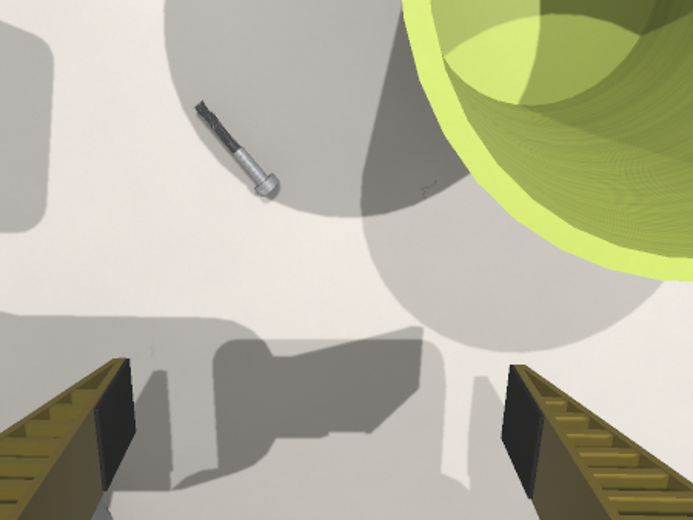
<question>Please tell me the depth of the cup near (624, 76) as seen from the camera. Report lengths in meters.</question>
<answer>I'd estimate 0.143 m.</answer>
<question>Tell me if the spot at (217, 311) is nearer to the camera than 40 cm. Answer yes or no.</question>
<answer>Yes.</answer>
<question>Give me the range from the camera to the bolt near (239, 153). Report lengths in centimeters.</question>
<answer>Around 14.9 cm.</answer>
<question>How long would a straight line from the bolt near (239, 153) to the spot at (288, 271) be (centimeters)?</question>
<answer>Around 3.2 cm, point to point.</answer>
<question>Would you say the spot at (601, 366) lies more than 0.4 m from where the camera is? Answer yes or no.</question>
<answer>No.</answer>
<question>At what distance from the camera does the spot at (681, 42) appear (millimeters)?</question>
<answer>About 133 mm.</answer>
